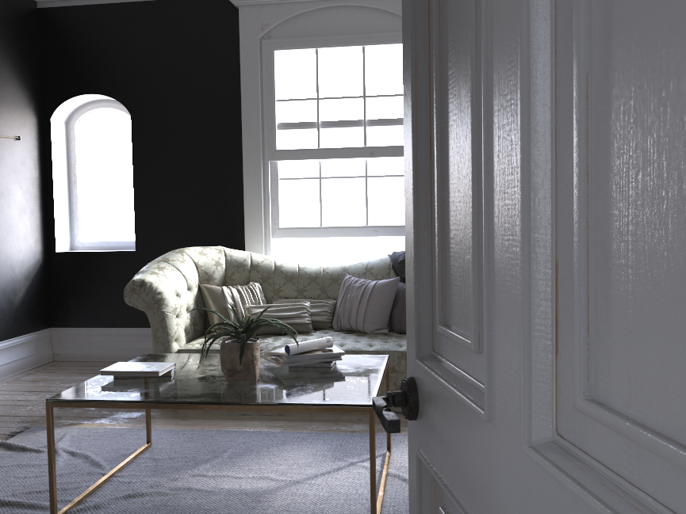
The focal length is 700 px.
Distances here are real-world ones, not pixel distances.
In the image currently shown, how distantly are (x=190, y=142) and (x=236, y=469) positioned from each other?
380cm

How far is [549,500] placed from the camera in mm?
714

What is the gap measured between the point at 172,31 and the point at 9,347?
328 centimetres

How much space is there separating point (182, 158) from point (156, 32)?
1217mm

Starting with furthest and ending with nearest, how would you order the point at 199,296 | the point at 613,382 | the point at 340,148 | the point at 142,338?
the point at 142,338 → the point at 340,148 → the point at 199,296 → the point at 613,382

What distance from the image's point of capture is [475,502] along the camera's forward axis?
95cm

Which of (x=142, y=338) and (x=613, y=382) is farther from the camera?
(x=142, y=338)

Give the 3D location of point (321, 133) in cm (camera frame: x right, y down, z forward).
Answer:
(-20, -113, 645)

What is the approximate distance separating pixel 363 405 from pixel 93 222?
516 centimetres

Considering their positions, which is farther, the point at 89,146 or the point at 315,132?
the point at 89,146

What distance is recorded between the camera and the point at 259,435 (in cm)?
433

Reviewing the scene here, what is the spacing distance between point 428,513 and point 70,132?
6.81 meters

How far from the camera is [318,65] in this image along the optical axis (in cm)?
642

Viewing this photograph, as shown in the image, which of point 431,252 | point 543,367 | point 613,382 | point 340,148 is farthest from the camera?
point 340,148

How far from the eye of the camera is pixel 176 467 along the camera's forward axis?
149 inches

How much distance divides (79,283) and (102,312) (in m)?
0.37

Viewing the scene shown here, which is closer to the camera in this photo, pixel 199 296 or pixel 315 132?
pixel 199 296

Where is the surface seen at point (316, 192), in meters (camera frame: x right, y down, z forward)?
(-0.24, -0.60, 6.53)

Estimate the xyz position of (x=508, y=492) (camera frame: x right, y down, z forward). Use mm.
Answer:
(195, 277, 828)

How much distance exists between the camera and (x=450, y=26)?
108 centimetres

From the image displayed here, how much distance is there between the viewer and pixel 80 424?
466cm

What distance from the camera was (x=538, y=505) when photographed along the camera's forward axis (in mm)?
744

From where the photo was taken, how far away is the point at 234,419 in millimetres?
4745
